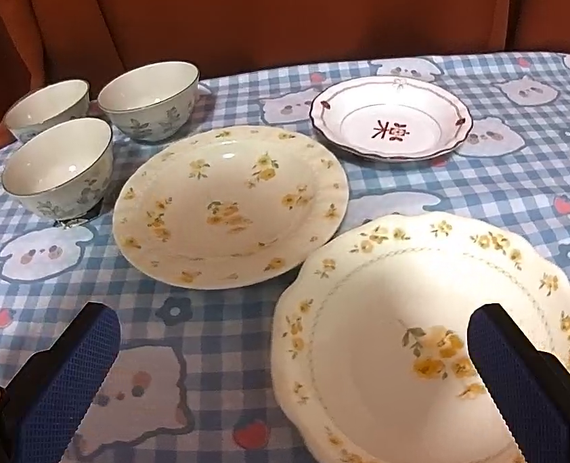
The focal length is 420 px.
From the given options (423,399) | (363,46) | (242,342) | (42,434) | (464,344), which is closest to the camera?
(42,434)

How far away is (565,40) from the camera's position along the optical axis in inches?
21.71

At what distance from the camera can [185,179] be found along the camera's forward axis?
0.402 m

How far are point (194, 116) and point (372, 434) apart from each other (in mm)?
434

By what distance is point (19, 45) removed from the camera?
45.7 centimetres

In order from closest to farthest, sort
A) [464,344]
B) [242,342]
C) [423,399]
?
[423,399], [464,344], [242,342]

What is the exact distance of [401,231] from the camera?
31.1 cm

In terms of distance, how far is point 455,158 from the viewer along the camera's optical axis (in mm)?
414

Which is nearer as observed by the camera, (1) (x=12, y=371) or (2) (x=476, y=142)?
(1) (x=12, y=371)

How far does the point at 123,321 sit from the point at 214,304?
76 mm

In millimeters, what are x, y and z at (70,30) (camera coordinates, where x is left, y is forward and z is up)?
(309, 485, 277)

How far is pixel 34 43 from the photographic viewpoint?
0.471 metres

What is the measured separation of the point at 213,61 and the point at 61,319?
0.429m

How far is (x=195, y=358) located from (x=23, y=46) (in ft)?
1.616

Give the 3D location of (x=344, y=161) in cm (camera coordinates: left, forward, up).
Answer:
(-6.2, 42.7, 7.2)

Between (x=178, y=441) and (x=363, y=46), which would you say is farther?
(x=363, y=46)

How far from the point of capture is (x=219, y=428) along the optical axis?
248mm

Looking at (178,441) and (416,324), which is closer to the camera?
(178,441)

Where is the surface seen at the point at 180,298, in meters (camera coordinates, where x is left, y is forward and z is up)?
(0.083, 0.323, -0.054)

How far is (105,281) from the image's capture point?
1.115ft

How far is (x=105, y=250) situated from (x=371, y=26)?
474 mm

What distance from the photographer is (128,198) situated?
36.1 cm

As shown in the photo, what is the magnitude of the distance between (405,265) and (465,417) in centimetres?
12.4
